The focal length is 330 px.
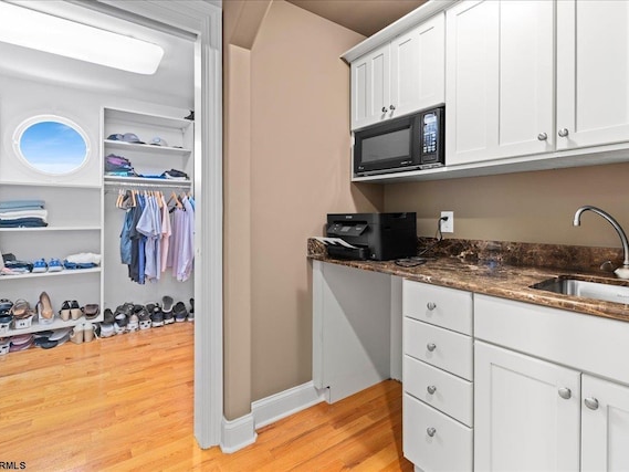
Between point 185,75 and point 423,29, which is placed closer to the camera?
point 423,29

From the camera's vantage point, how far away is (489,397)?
3.80 feet

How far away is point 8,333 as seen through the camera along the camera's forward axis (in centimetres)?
295

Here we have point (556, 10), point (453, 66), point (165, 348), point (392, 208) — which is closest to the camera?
point (556, 10)

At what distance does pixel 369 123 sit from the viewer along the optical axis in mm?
2083

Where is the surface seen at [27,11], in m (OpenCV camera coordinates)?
(-1.63, -1.28, 1.98)

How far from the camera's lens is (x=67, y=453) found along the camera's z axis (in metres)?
1.69

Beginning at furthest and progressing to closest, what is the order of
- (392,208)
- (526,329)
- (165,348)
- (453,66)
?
(165,348)
(392,208)
(453,66)
(526,329)

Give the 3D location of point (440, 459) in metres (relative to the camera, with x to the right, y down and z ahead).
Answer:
(0.51, 0.90, 1.32)

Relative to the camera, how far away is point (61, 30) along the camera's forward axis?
2.17 meters

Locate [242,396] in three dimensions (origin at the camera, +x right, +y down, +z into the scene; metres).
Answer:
(-0.37, 0.83, 1.74)

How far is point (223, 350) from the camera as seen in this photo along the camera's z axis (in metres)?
1.73

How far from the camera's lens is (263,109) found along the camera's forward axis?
1.88 meters

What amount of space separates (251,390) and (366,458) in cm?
69

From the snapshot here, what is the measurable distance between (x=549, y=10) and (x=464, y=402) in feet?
5.09

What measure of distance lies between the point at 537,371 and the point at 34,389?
2.96m

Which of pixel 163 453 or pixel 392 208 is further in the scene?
pixel 392 208

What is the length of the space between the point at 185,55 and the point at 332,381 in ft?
8.82

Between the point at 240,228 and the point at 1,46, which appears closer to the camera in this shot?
the point at 240,228

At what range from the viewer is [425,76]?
5.70 ft

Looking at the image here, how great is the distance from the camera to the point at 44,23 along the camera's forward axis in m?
2.10

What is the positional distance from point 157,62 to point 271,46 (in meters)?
1.28

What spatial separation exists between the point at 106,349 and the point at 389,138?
2953 millimetres
